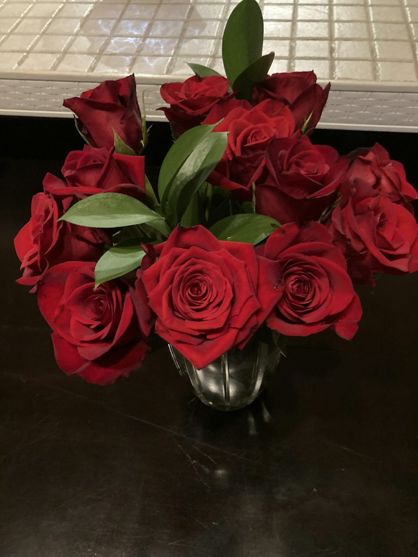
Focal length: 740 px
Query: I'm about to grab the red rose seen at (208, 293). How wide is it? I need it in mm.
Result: 84 millimeters
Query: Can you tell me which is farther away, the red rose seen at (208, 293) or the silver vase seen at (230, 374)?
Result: the silver vase
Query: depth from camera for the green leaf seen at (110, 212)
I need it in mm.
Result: 502 millimeters
